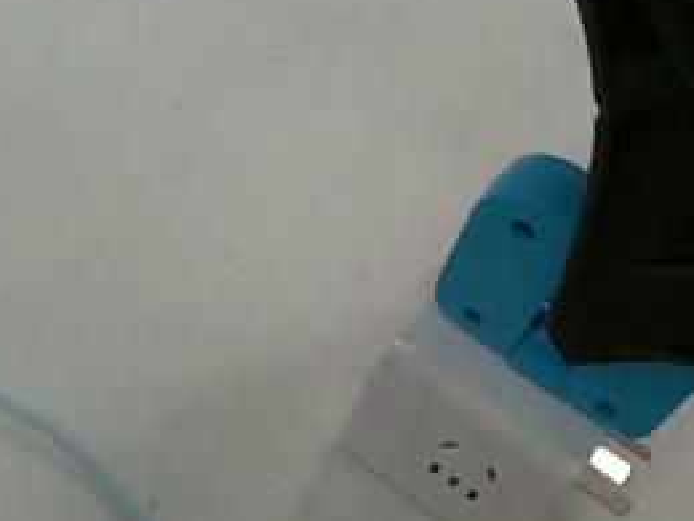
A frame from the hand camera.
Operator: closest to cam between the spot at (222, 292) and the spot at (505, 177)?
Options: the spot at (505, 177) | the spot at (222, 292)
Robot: the spot at (505, 177)
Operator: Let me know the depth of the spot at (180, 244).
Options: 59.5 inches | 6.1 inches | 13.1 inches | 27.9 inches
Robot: 13.1 inches
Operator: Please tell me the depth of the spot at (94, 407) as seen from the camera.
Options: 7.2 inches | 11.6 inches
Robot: 11.6 inches
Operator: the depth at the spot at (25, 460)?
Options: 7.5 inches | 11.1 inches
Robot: 11.1 inches
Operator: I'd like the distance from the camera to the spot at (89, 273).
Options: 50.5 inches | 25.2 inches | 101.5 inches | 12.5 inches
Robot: 12.5 inches
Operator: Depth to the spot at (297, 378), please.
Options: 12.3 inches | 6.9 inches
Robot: 12.3 inches
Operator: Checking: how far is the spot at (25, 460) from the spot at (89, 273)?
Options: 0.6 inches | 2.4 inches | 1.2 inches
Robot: 2.4 inches
